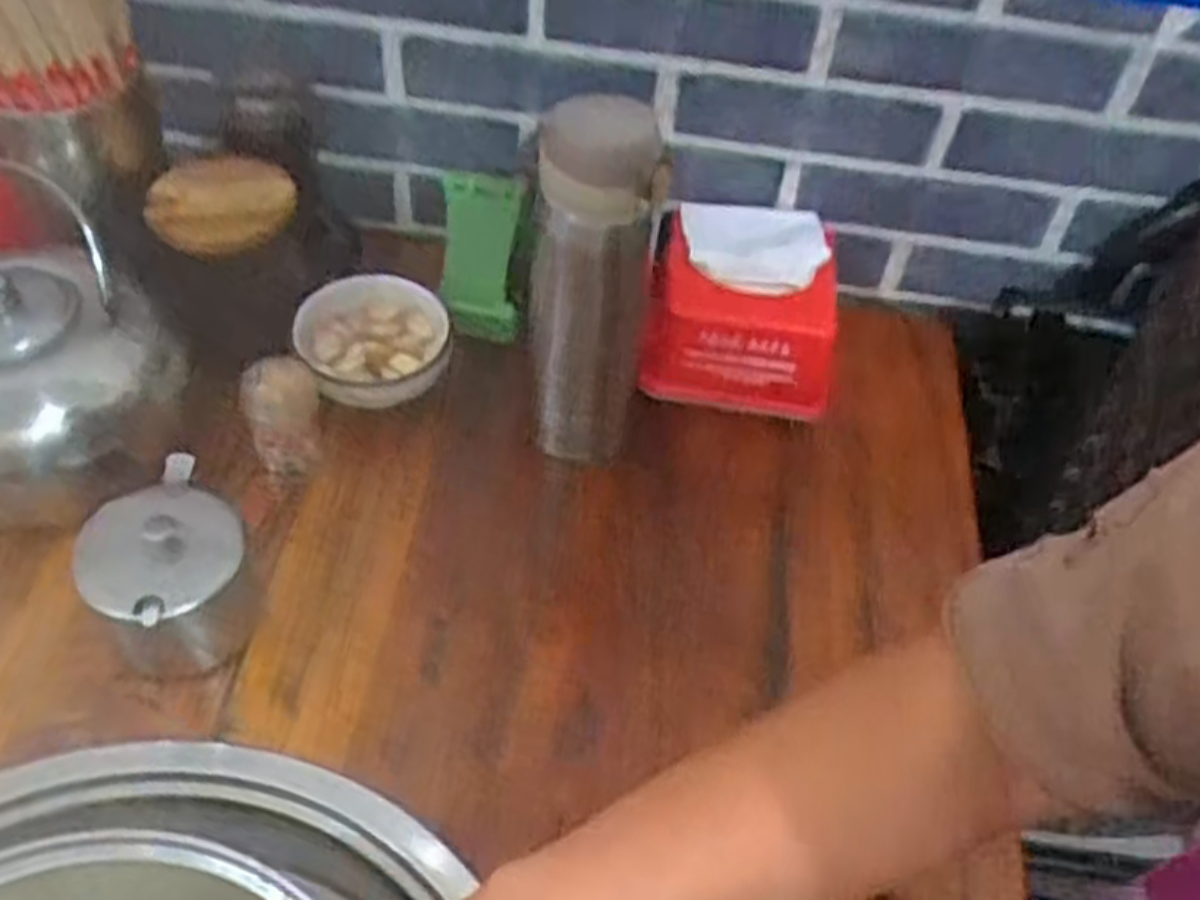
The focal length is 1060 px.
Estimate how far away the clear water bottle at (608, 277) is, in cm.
59.4
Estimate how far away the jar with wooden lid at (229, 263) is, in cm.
65.3
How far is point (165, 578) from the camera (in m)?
0.510
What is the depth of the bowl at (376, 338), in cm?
66.6
